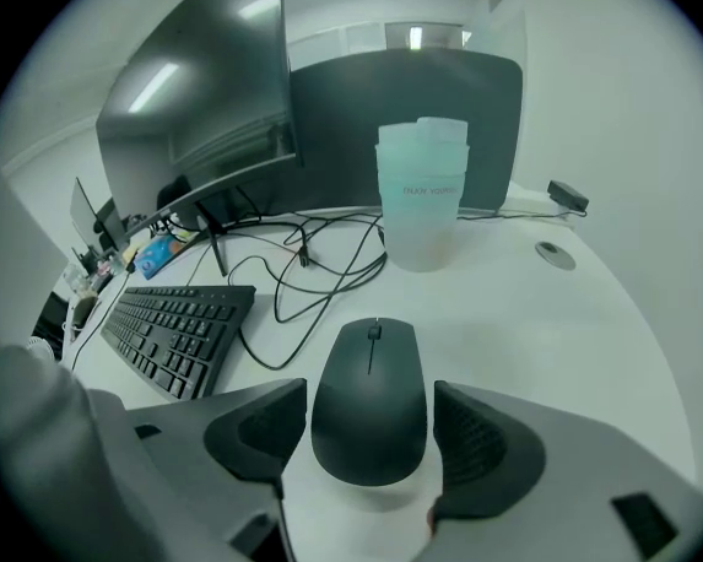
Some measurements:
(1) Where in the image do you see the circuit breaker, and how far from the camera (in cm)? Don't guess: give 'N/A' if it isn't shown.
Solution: N/A
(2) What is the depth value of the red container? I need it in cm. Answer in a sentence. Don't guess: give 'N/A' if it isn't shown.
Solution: N/A
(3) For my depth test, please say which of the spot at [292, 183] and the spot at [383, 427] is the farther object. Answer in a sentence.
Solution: The spot at [292, 183] is deeper.
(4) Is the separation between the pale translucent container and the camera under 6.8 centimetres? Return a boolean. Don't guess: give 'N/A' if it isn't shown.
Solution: False
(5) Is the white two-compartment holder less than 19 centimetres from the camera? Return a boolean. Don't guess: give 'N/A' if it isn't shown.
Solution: N/A
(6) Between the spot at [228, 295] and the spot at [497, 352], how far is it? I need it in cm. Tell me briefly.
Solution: Roughly 25.4 centimetres in a straight line.
